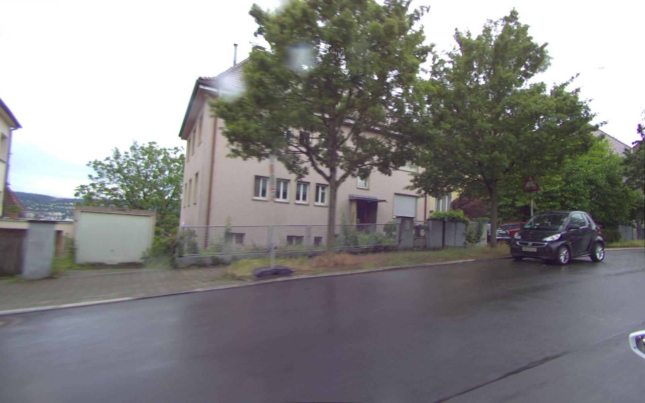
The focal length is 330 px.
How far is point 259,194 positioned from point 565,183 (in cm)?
1764

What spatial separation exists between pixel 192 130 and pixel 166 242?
1156cm

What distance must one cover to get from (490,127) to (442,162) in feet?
9.28

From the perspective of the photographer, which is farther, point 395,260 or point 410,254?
point 410,254

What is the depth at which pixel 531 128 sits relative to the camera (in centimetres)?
1085

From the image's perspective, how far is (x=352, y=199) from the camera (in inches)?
751

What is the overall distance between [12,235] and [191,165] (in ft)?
27.5

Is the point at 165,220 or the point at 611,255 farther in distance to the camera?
the point at 165,220

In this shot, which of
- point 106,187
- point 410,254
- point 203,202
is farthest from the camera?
point 106,187

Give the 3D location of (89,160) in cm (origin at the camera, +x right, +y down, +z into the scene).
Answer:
(-2373, -426, 3338)

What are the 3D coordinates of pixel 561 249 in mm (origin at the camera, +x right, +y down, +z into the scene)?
(6926, 1265, 9673)

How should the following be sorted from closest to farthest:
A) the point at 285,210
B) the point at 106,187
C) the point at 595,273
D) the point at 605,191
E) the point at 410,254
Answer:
1. the point at 595,273
2. the point at 410,254
3. the point at 285,210
4. the point at 605,191
5. the point at 106,187

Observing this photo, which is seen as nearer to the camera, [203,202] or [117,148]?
[203,202]

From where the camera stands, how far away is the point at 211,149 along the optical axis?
15603mm

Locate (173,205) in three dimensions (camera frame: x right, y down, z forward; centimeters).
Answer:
(-1621, 10, 3545)

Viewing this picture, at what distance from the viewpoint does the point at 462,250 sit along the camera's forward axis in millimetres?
11010

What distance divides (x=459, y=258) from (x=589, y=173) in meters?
15.2

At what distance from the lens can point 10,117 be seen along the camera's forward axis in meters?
17.8

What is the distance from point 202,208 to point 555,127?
14403 millimetres

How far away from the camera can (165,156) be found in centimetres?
3807

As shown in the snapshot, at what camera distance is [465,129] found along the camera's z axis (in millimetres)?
11297

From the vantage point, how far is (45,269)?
28.2 ft

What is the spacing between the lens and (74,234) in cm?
1357
